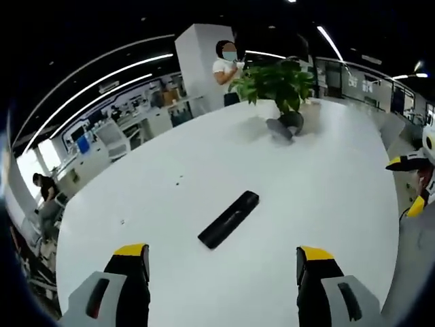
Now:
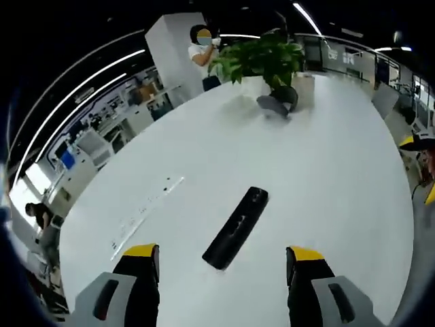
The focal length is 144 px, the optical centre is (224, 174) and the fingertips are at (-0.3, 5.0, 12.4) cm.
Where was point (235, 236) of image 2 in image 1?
[228, 224]
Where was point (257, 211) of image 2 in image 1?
[247, 210]
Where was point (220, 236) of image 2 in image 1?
[215, 223]
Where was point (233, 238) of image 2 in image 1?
[226, 225]
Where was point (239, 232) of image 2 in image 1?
[231, 222]
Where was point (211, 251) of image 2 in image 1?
[206, 233]
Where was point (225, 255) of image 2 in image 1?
[217, 237]
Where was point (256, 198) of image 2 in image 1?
[249, 200]
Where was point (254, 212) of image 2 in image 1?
[245, 210]
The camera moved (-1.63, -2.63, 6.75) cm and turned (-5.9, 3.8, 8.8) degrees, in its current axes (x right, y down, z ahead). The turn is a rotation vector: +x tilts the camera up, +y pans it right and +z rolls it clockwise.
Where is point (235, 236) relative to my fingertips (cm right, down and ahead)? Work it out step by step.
Match in image 1: (228, 224)
Lens distortion: small
Without the rotation = (228, 224) rotated by (5.9, -3.8, -8.8) degrees = (225, 207)
Shift in y = 207 − 236 = -29 px
Pixels from centre = 207 − 174 = 33 px
Depth = (focal length × move down − pixels from centre × move ahead) / shift = (144 × (-2.63) − 33 × 6.75) / (-29) = (-378.72 − 222.75) / (-29) = -601.47 / (-29) = 20.7 cm
Right of the camera ≈ 1.7 cm
Down from the camera ≈ 9.5 cm
Offset = (right, down, depth) − fingertips = (1.7, 9.5, 20.7) − (-0.3, 5.0, 12.4) = (2.0, 4.5, 8.3) cm
Between the fingers? no
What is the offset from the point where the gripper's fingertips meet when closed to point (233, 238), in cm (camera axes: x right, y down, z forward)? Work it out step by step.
Match in image 1: (226, 225)
Lens distortion: too large to triangulate
Depth by eye ≈ 20.5 cm
Right of the camera ≈ 1.3 cm
Down from the camera ≈ 9.7 cm
Offset = (right, down, depth) − fingertips = (1.3, 9.7, 20.5) − (-0.3, 5.0, 12.4) = (1.6, 4.7, 8.1) cm
Between the fingers? no
